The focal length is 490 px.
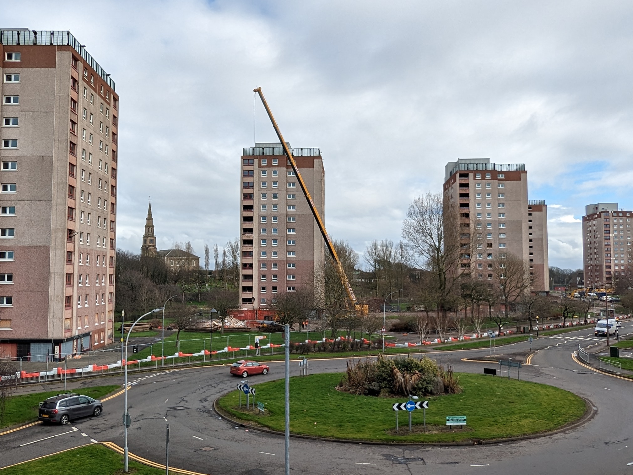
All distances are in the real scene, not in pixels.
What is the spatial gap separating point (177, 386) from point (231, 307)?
36409 mm

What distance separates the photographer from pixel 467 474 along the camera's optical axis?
18048mm

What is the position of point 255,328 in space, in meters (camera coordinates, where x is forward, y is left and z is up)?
(73.19, 9.15, -13.63)

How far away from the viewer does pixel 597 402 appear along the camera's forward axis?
96.4 feet

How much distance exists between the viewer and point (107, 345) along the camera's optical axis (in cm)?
5826

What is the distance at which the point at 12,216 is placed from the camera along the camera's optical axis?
45672 millimetres

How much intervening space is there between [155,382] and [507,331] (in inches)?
2085

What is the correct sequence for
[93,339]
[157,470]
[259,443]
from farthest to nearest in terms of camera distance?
[93,339] > [259,443] > [157,470]

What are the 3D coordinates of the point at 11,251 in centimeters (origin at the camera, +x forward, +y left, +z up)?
(4551, 2934, -139)

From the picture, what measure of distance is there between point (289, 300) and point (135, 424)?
38040 mm

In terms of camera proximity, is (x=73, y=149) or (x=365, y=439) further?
(x=73, y=149)

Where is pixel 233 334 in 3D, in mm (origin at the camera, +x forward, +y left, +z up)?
(67463, 11537, -13423)

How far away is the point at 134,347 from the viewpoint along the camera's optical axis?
47.4m

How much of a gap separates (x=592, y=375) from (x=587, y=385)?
4.91 m

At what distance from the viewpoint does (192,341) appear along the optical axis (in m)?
58.0

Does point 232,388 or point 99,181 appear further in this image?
point 99,181

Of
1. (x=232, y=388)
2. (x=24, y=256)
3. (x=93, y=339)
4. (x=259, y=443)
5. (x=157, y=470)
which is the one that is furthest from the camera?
(x=93, y=339)

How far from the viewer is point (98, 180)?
185 feet

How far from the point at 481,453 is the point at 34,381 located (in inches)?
1238

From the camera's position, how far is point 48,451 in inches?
780

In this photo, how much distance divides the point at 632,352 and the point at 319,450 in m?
44.3

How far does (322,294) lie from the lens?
69.8 meters

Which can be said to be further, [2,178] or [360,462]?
[2,178]
